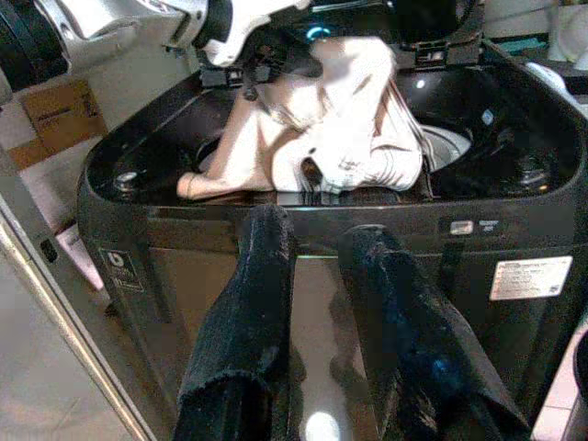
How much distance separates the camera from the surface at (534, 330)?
14.6 in.

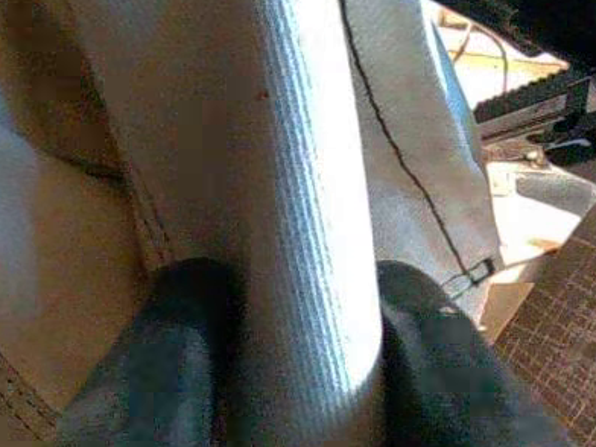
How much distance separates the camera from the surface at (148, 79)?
3.1 in.

